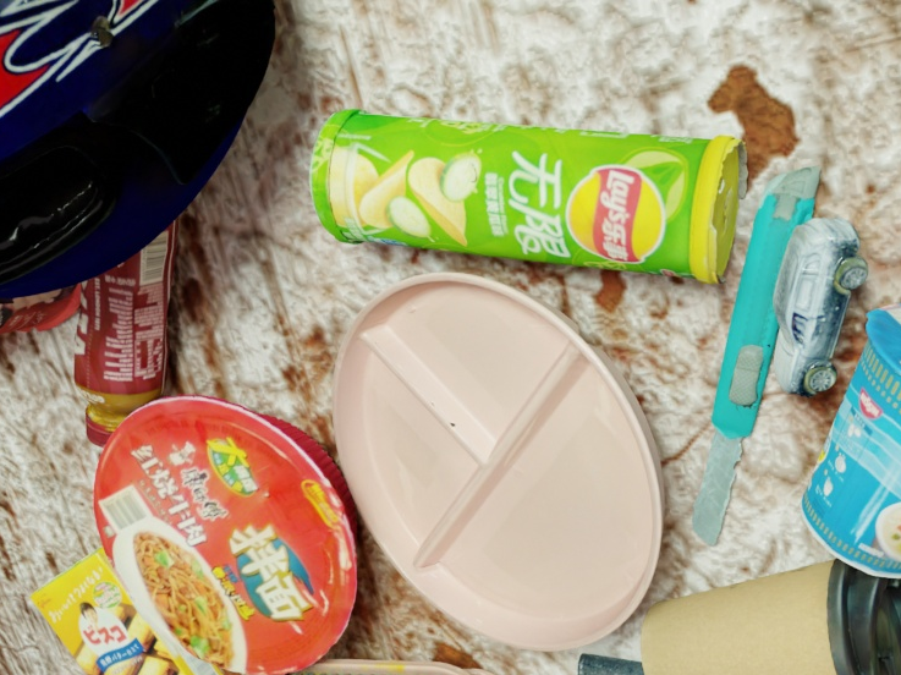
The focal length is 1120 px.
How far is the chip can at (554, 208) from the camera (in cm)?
57.5
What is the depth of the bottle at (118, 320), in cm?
70.3
